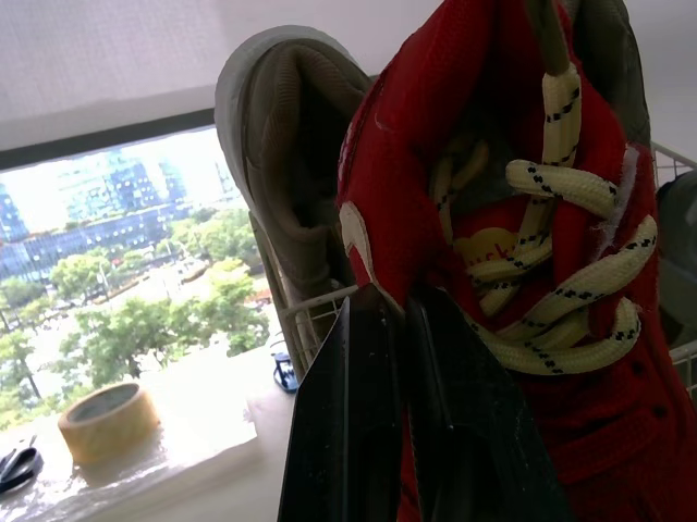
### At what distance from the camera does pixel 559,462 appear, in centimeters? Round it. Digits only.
9

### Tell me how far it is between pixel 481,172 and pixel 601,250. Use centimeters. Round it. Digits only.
3

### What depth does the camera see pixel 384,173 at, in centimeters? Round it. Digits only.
9

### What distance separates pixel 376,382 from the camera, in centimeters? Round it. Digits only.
7

